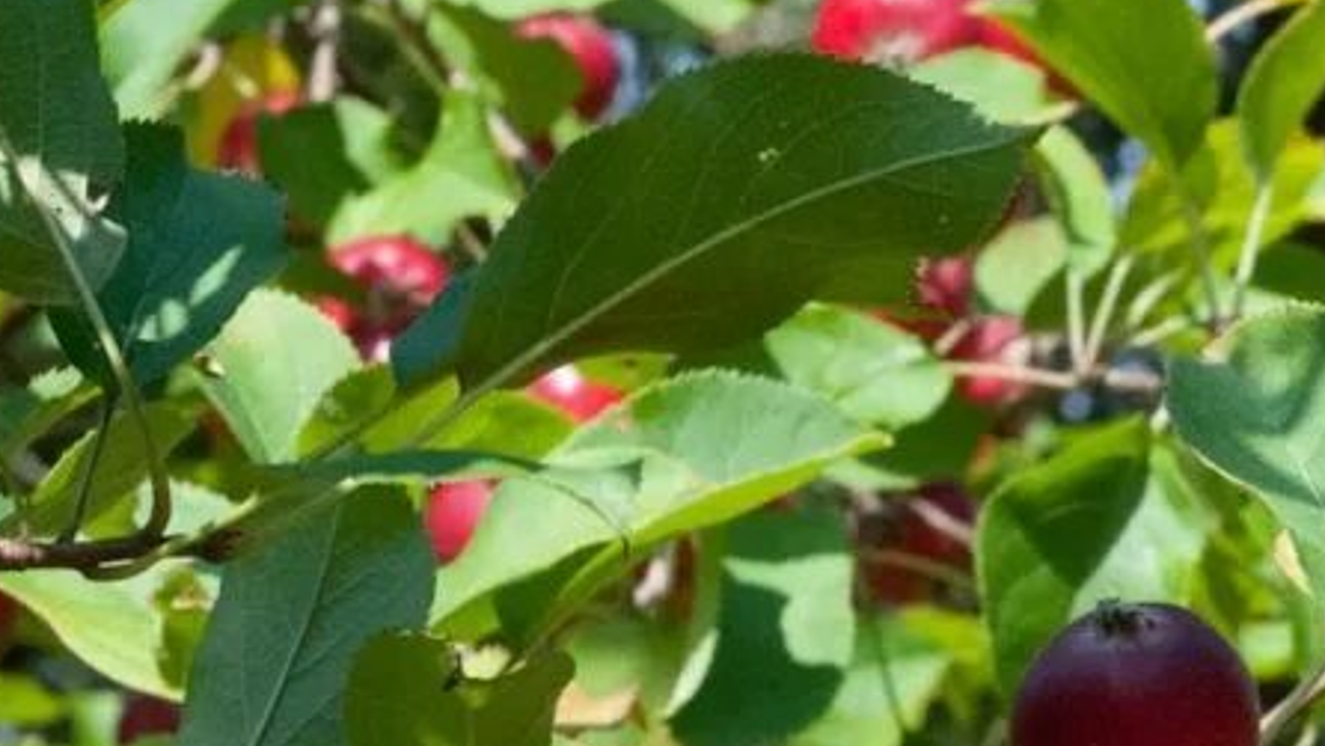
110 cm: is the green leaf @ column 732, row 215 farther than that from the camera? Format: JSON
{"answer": false}

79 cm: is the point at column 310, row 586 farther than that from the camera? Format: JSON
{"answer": false}

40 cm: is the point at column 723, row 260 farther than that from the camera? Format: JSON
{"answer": true}

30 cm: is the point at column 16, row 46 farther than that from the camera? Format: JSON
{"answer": true}

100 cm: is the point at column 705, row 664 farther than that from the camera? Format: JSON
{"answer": false}

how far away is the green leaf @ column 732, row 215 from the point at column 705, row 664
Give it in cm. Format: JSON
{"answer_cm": 19.3}

